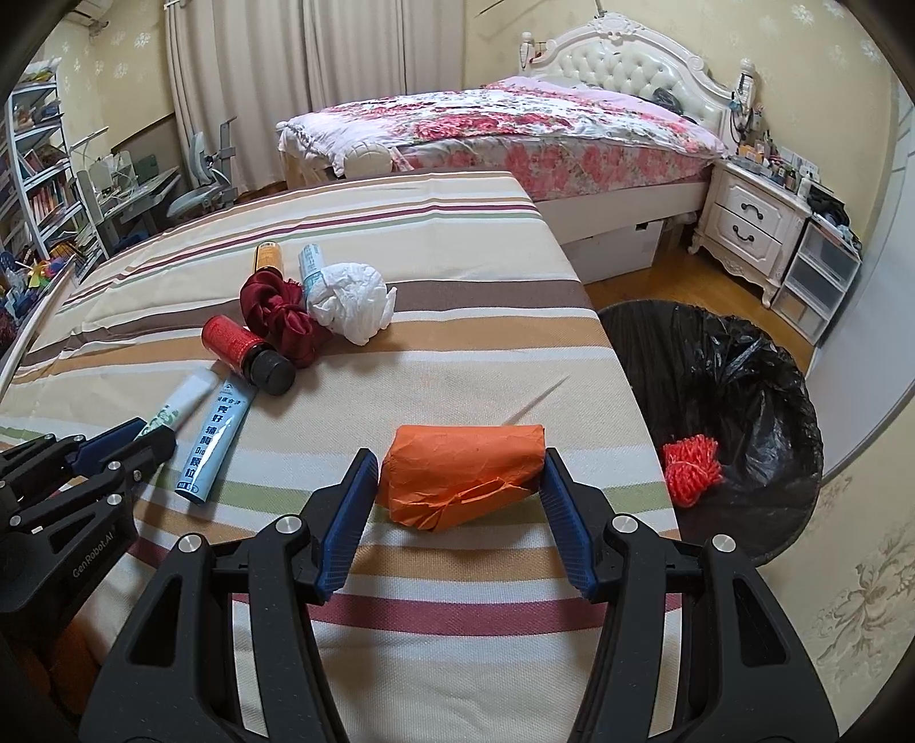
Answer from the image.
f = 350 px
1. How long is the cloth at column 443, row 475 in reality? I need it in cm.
around 5.0 cm
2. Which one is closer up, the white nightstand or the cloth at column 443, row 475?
the cloth
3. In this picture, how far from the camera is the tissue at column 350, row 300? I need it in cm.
around 15.9 cm
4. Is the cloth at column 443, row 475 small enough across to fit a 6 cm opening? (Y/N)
Y
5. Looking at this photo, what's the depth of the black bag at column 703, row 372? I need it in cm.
around 29.3 cm
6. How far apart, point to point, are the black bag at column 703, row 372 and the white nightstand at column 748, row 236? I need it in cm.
around 152.3 cm
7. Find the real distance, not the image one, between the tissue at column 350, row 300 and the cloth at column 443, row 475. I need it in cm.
around 9.7 cm
